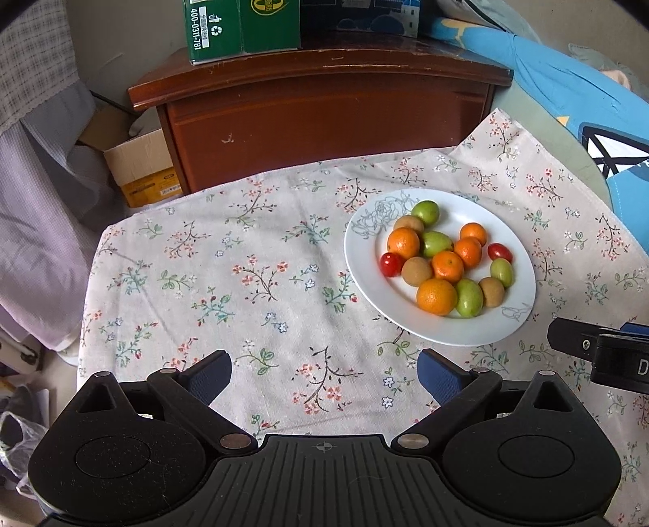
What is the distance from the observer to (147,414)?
0.081 metres

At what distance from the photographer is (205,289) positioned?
27.5 centimetres

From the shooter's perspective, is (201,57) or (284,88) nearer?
(201,57)

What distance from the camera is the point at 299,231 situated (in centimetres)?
31.5

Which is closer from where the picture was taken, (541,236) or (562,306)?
(562,306)

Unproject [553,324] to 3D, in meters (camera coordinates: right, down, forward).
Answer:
(0.129, 0.025, 0.136)

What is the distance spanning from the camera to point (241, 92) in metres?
0.272

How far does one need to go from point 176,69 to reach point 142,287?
23.9cm

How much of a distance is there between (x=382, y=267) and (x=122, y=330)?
0.837 feet

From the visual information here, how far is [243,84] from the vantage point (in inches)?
10.45

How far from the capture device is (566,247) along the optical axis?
0.986 ft

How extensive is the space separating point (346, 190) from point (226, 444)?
0.328 meters

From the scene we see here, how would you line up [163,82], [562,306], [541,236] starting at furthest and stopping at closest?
1. [541,236]
2. [562,306]
3. [163,82]

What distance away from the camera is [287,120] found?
31.9 cm

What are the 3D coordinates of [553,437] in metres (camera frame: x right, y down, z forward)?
(0.052, 0.036, 0.048)

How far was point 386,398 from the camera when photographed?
0.211 m

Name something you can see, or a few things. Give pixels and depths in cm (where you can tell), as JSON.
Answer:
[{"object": "black bar", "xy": [600, 353]}, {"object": "white plate", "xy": [523, 259], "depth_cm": 28.0}, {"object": "floral tablecloth", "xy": [252, 283], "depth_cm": 27.8}]

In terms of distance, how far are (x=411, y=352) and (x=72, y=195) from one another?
0.519 meters
